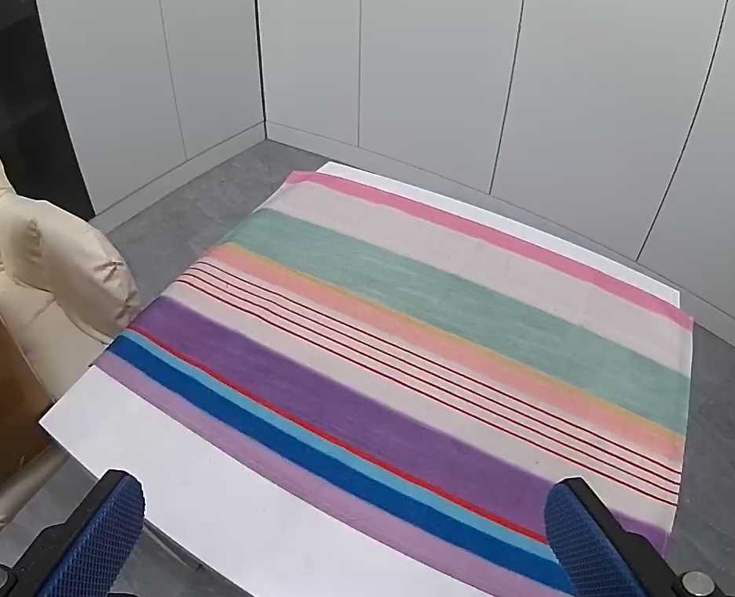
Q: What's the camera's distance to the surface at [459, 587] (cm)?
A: roughly 30.2 centimeters
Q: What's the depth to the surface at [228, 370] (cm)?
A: roughly 43.6 centimeters
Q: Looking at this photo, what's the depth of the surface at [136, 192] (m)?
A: roughly 1.382 meters
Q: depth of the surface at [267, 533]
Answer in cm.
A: roughly 32.7 centimeters
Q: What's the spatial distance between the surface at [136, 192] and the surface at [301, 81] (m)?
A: roughly 0.659 meters
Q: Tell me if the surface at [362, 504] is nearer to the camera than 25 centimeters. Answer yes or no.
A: no
